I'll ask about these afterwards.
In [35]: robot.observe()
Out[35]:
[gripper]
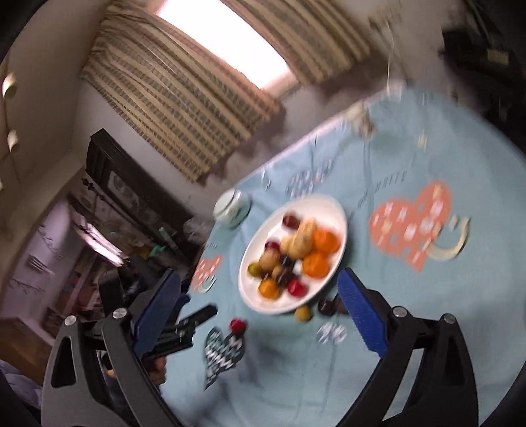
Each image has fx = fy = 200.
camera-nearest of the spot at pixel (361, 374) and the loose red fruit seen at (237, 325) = spot at pixel (361, 374)
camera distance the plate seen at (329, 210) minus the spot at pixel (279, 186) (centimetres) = -26
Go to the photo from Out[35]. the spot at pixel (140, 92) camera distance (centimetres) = 102
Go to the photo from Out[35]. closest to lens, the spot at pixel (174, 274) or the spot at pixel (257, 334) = spot at pixel (174, 274)
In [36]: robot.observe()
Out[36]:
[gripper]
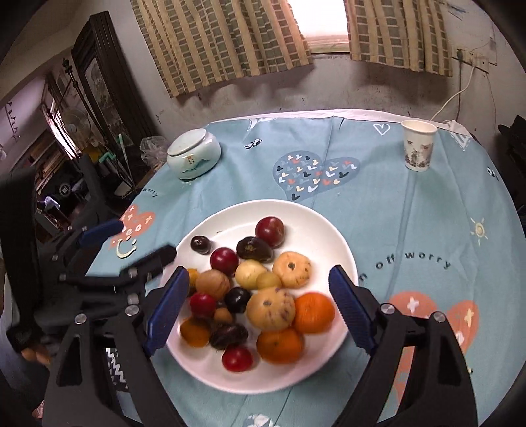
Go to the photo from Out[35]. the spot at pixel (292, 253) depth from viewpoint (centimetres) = 32
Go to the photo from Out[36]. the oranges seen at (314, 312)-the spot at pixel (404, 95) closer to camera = oranges seen at (314, 312)
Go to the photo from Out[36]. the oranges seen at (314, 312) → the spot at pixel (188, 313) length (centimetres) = 17
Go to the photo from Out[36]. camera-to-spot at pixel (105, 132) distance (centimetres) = 133
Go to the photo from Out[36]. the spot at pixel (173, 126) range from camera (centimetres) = 133
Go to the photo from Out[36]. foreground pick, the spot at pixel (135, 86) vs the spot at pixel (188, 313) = spot at pixel (188, 313)
